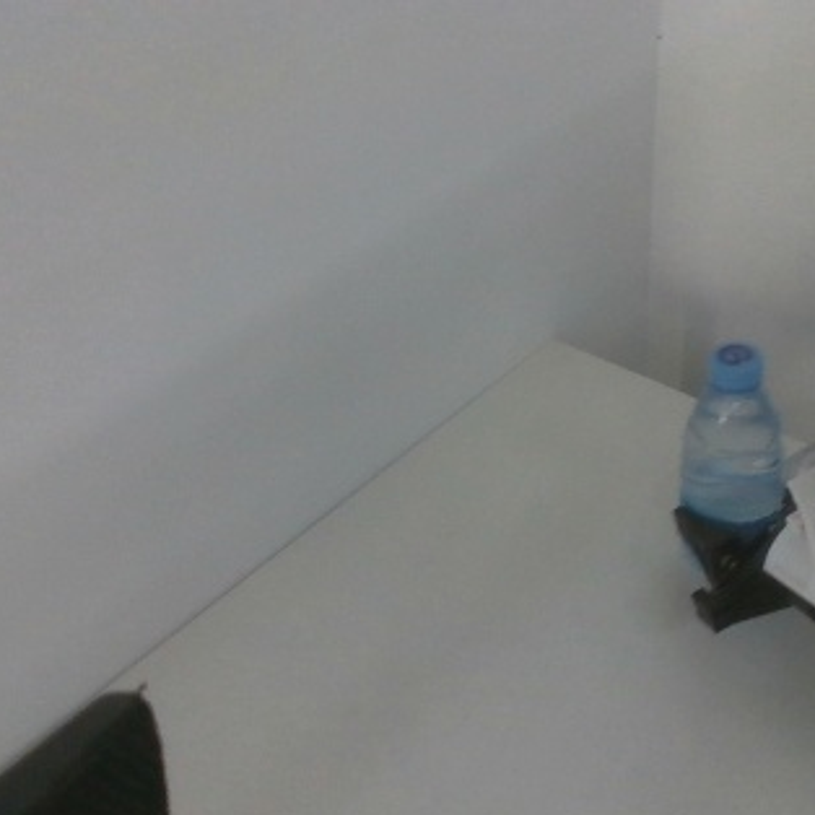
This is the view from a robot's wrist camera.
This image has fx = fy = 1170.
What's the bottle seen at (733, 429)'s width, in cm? The bottle seen at (733, 429): about 5.7 centimetres.
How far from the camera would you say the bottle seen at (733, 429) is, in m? Around 0.689 metres.
